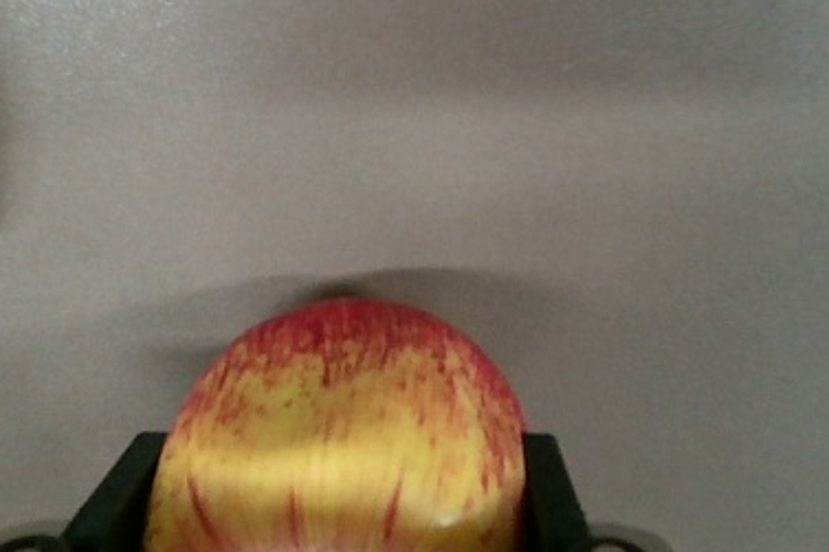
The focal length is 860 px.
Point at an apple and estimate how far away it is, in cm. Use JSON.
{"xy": [333, 533], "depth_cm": 12.0}
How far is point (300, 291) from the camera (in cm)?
18.5
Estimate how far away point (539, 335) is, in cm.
18.8
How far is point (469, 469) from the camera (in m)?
0.13
